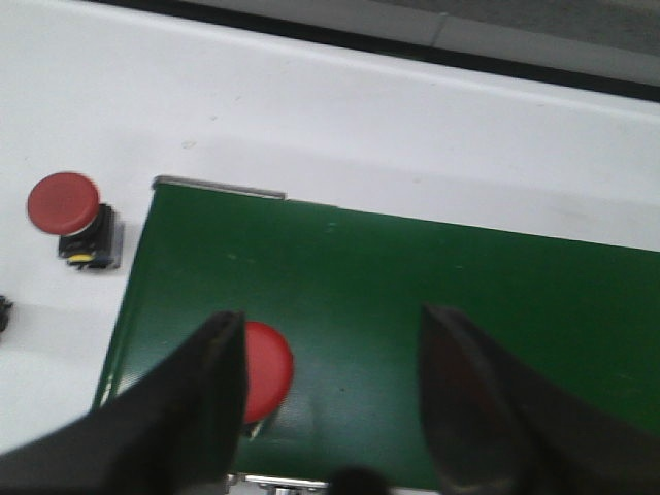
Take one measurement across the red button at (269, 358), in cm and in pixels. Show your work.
Real span ≈ 3.8 cm
Opposite edges: (268, 416), (270, 326)
Apparent span = sqrt((270 - 268)^2 + (416 - 326)^2) = 90 px
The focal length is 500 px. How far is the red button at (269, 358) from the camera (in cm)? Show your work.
Depth = focal length * real span / apparent span = 500 * 3.8 / 90 = 21.1 cm
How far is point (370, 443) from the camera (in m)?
0.260
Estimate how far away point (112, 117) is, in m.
0.390
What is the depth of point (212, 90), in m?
0.408
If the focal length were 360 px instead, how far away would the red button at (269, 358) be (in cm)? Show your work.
Depth = focal length * real span / apparent span = 360 * 3.8 / 90 = 15.2 cm
